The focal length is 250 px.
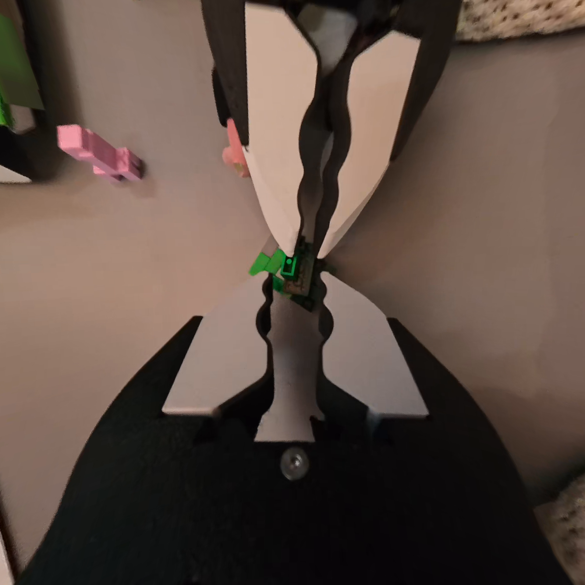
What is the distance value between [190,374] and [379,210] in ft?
0.52

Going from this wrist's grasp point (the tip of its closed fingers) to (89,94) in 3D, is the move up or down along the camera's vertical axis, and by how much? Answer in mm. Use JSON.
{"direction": "up", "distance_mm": 138}

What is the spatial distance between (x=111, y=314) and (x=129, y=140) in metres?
0.13

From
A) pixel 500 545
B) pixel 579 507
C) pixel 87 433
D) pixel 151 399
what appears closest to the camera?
pixel 500 545

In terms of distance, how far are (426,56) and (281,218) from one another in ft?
0.27

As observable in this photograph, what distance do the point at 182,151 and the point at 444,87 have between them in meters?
0.19

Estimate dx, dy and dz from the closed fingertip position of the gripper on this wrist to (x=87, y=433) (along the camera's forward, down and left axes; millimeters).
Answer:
(32, 110, 148)

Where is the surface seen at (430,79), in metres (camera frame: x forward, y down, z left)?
(0.100, -0.086, -0.056)

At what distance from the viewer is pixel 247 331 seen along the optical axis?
0.288 ft

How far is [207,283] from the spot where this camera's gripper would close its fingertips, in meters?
0.07

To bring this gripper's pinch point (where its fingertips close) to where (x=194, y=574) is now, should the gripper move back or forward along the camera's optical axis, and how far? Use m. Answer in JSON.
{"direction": "back", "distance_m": 0.107}

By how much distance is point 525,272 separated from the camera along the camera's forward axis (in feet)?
0.54

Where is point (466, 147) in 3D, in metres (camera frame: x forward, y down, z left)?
(0.169, -0.100, -0.120)

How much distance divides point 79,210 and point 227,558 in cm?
22.9

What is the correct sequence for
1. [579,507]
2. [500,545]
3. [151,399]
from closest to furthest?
[500,545] → [151,399] → [579,507]

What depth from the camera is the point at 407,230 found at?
17.0 centimetres

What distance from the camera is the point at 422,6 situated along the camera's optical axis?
89mm

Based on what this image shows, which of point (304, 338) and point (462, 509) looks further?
point (304, 338)

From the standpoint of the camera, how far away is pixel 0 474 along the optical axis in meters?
0.18

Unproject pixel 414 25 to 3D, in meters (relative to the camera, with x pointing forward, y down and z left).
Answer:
(0.091, -0.099, -0.045)

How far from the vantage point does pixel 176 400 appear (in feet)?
0.21

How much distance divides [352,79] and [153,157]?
152 millimetres

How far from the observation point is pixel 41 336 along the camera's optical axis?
7.09 inches

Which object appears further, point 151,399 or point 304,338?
point 304,338

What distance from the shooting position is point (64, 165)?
0.599 feet

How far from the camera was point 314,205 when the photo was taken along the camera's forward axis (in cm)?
17.4

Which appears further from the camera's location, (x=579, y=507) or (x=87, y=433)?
(x=87, y=433)
